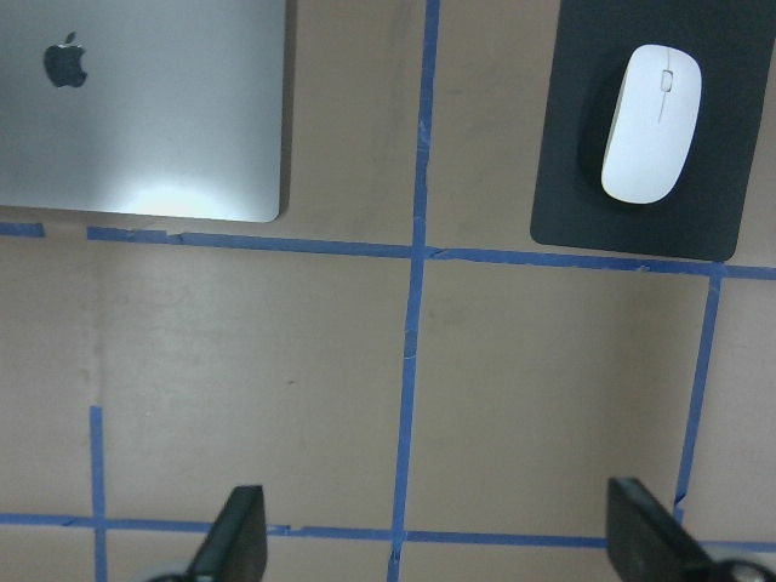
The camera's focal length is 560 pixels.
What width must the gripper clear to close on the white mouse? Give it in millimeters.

60mm

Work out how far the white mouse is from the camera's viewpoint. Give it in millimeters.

399mm

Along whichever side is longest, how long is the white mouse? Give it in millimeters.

111mm

